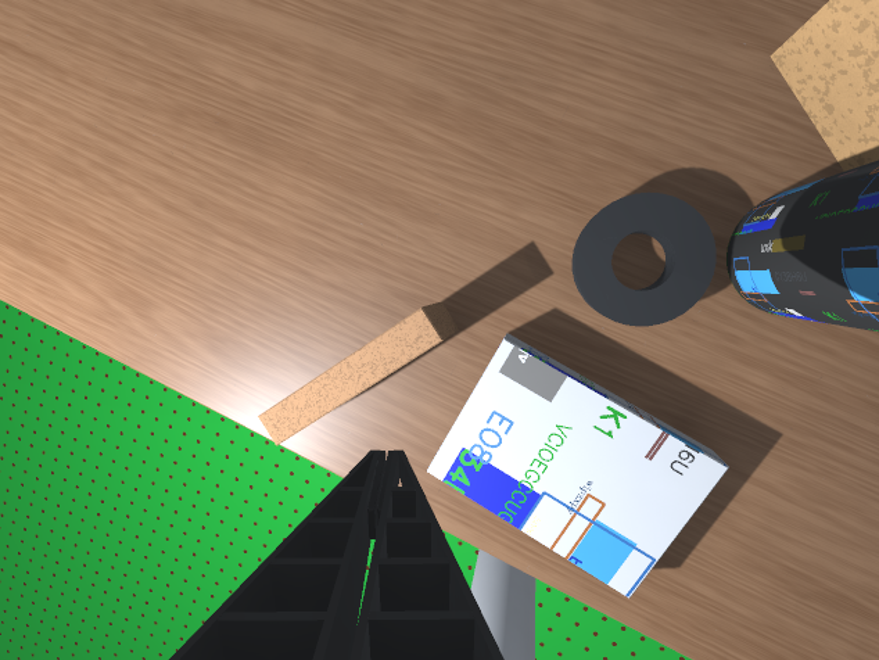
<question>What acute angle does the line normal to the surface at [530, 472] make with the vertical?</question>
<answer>0°</answer>
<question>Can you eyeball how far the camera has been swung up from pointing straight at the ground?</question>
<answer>14°</answer>
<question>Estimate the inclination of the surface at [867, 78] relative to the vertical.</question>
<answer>0°</answer>
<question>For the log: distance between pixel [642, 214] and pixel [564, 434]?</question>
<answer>12.6cm</answer>
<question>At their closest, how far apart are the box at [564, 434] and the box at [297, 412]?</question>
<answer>2.7cm</answer>
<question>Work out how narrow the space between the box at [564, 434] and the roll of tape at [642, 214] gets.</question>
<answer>3.7cm</answer>
